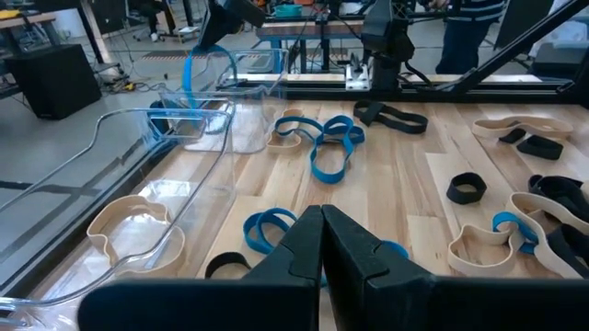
what depth is the spot at pixel x=80, y=70 at
A) 0.4 m B) 0.8 m C) 1.5 m D) 3.0 m
-> D) 3.0 m
Distance, the spot at pixel x=172, y=57 to the spot at pixel x=480, y=225?
A) 8.4 m B) 4.8 m
-> B) 4.8 m
What depth would a depth sensor at the camera report for the spot at pixel x=209, y=160?
A) 0.5 m B) 0.3 m
-> A) 0.5 m
